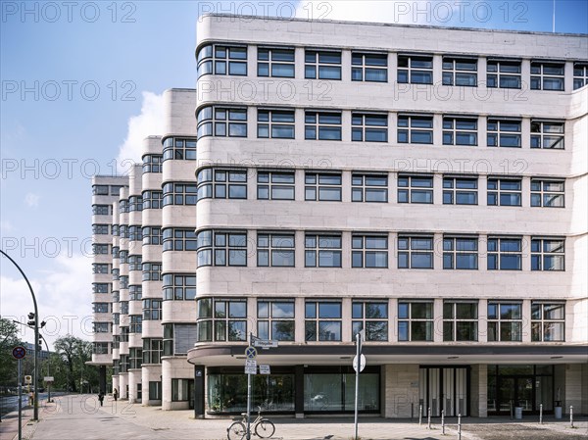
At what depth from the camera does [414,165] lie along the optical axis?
34062mm

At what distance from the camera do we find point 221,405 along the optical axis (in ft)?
112

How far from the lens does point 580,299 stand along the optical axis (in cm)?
3381

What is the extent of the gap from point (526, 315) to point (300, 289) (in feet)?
35.3

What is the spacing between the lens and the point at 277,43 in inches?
1334

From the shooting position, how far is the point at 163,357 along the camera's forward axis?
4503 cm

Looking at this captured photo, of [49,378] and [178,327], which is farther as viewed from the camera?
[49,378]

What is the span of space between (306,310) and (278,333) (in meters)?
1.63

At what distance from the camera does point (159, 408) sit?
46812 mm

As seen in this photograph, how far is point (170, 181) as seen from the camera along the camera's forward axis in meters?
43.8

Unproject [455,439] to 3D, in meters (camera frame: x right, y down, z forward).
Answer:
(5.65, 7.69, 25.47)

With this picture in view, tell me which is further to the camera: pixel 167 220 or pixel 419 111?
pixel 167 220

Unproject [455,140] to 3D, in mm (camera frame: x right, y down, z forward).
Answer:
(7682, -3782, 34656)

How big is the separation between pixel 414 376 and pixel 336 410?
3.96 metres

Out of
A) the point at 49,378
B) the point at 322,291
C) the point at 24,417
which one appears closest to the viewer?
the point at 322,291

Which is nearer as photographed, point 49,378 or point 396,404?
point 396,404

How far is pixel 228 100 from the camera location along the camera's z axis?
3350 cm

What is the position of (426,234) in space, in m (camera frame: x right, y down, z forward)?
(6.20, 0.69, 33.94)

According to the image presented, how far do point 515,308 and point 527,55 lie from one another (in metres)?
12.2

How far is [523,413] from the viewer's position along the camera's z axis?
35281 mm

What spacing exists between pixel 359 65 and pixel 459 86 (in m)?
4.94

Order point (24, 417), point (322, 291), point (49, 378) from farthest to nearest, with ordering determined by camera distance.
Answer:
point (49, 378)
point (24, 417)
point (322, 291)

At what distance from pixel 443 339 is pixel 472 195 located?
6921mm
